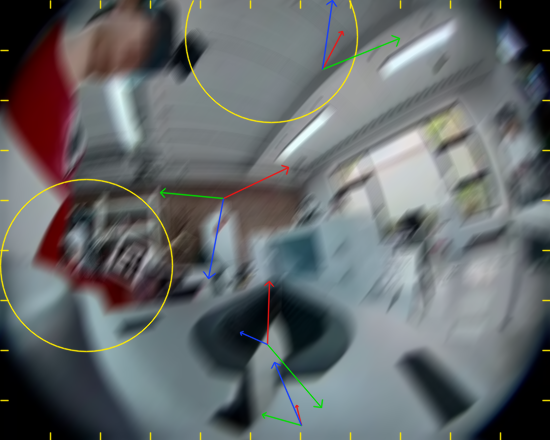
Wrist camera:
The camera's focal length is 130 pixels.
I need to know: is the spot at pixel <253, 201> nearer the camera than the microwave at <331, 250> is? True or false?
false
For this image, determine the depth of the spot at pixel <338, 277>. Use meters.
0.302 m
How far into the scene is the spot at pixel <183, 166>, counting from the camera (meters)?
1.905 m
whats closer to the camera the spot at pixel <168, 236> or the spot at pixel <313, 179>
the spot at pixel <168, 236>
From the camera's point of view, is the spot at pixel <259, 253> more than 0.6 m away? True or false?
false
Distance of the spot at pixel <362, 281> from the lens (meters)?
0.267 m
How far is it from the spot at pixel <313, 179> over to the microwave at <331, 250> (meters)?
3.487 m
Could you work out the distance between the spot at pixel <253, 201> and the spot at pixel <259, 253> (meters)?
2.717 m
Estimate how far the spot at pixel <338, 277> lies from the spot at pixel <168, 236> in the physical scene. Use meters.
2.622 m
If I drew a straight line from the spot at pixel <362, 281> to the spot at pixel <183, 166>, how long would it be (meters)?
2.677 m
